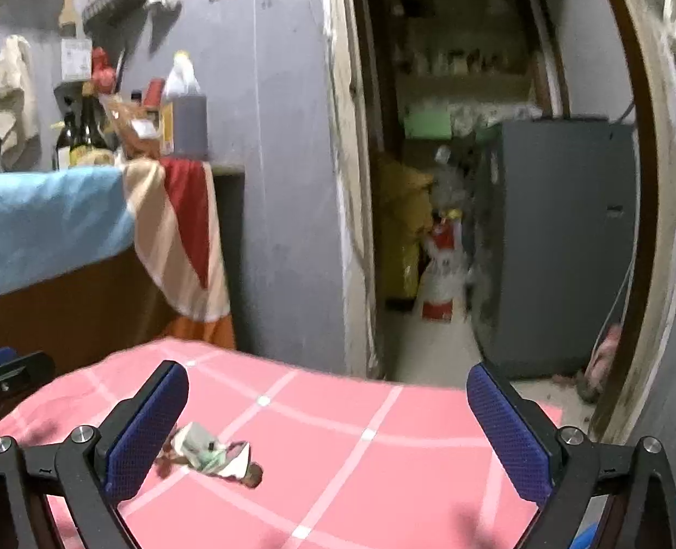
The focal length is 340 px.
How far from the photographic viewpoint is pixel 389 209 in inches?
59.88

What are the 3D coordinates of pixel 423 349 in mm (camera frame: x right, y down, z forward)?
(348, 304, 1315)

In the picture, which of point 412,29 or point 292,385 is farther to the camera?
point 412,29

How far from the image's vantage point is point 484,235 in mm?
1159

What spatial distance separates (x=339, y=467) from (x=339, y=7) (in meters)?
0.743

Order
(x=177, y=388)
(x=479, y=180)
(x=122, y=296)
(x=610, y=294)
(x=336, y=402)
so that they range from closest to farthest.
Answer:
(x=177, y=388) → (x=336, y=402) → (x=122, y=296) → (x=610, y=294) → (x=479, y=180)

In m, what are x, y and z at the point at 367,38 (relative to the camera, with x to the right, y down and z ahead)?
(0.075, -0.547, 0.635)

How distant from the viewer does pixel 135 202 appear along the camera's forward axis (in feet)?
1.311

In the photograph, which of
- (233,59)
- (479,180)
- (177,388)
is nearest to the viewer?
(177,388)

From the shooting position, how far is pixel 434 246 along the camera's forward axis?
1487mm

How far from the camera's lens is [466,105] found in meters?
1.567

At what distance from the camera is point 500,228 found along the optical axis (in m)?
0.919

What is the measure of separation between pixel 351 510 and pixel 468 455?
89mm

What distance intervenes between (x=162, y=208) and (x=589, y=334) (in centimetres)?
121.6

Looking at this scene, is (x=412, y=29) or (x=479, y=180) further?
(x=412, y=29)

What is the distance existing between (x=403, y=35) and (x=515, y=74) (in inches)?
26.40

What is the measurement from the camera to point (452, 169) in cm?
142.4

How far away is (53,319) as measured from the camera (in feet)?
0.941

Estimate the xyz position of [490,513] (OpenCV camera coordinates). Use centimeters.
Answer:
(9.0, 13.9, 14.3)

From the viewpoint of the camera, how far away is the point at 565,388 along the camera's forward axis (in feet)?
2.987

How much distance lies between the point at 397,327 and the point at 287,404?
1.282 m

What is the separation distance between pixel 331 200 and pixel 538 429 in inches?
23.77

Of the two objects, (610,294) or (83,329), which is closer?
(83,329)
